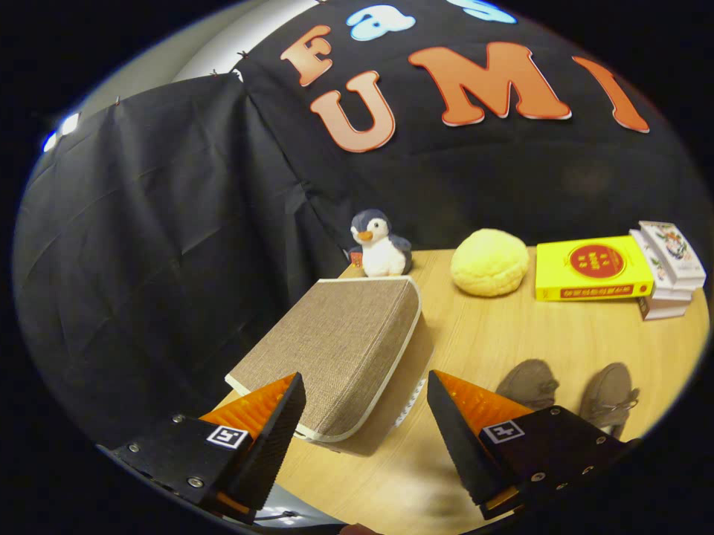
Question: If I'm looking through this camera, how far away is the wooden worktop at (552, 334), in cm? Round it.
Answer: 30 cm or so.

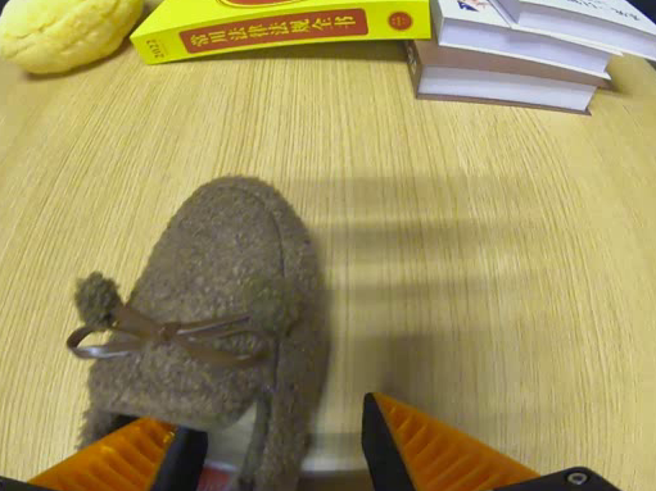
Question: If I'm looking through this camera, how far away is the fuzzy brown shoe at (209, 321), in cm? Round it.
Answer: 15 cm or so.

